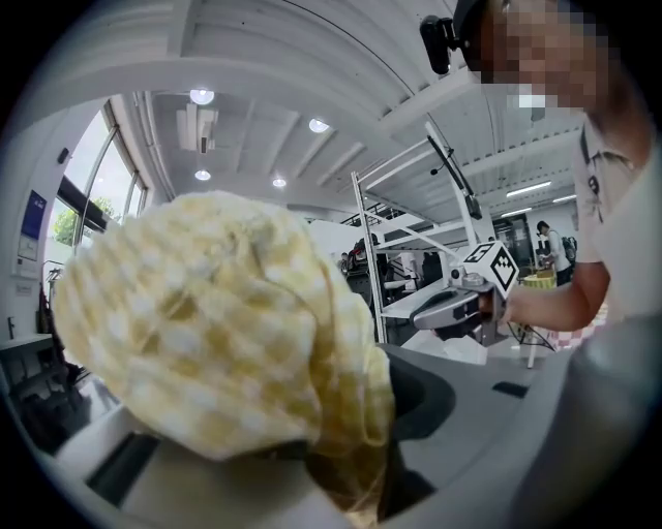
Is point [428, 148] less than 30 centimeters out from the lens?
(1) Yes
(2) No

2

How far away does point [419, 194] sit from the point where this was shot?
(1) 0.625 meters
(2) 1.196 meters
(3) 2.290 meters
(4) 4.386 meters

2

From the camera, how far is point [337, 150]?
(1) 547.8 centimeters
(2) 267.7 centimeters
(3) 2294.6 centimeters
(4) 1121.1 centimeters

1

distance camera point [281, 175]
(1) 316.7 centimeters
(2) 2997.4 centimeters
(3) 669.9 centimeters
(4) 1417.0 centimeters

3

